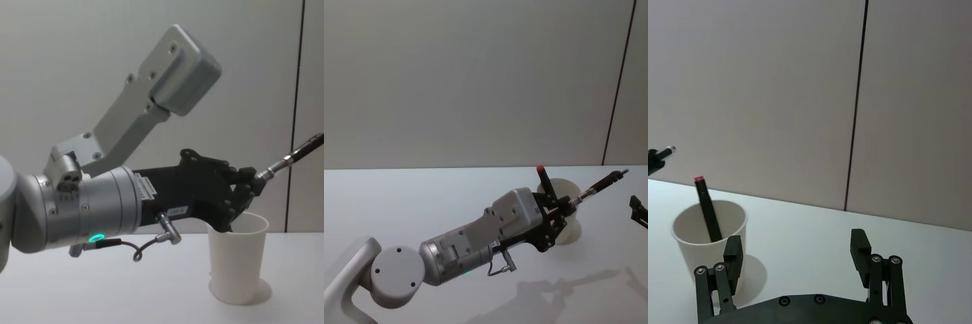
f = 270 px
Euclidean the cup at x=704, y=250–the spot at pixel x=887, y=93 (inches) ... 15.5
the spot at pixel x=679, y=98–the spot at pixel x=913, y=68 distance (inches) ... 18.1
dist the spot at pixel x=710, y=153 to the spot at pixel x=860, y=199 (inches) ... 13.8
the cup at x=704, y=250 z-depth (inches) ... 12.7
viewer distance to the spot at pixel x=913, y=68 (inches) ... 18.2
